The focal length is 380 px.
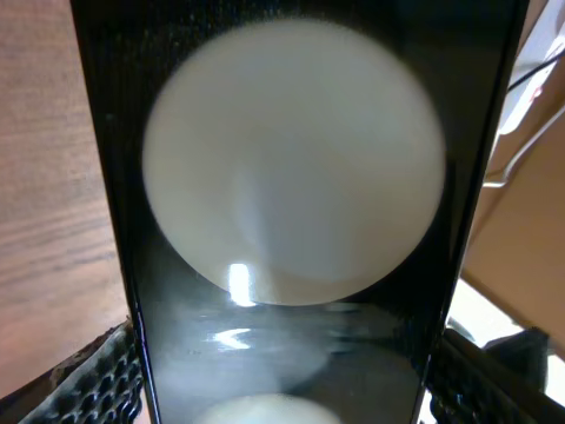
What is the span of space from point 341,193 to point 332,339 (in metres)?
0.035

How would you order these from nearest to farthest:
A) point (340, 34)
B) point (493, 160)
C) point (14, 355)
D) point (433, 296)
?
point (340, 34), point (433, 296), point (14, 355), point (493, 160)

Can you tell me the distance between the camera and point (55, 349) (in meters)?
0.181

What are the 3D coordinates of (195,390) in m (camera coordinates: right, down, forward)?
(-0.021, 0.044, 0.095)

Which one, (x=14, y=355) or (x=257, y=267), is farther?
(x=14, y=355)

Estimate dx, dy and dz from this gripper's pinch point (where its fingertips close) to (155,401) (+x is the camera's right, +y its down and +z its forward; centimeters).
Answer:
(-3.4, 1.4, 0.2)

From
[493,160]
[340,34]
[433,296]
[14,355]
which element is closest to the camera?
[340,34]

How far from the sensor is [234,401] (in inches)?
3.78

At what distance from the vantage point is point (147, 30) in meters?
0.061

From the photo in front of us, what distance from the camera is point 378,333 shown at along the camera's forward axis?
8.5 centimetres

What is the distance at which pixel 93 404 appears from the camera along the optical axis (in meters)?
0.070

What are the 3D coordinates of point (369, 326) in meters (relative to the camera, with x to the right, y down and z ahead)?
(0.019, 0.026, 0.084)

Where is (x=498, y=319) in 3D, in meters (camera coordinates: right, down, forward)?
(0.509, 0.254, 0.880)

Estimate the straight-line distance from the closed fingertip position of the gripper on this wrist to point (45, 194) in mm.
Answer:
104

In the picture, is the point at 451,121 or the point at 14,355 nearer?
the point at 451,121

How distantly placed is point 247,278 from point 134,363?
0.033 m

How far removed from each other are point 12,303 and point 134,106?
5.13 inches

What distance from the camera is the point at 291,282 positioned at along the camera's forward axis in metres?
0.080

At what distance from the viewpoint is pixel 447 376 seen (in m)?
0.085

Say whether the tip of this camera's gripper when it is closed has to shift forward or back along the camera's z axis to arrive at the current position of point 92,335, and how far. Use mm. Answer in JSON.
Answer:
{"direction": "forward", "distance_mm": 98}

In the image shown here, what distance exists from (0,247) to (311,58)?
0.134 m

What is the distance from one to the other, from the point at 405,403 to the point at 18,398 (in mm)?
83

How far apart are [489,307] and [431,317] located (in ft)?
3.127

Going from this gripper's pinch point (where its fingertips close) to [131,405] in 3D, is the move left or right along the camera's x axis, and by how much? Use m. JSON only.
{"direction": "left", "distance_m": 0.035}

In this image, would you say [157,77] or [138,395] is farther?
[138,395]

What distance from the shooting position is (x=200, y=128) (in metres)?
0.068

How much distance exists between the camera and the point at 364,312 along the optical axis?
8.3cm
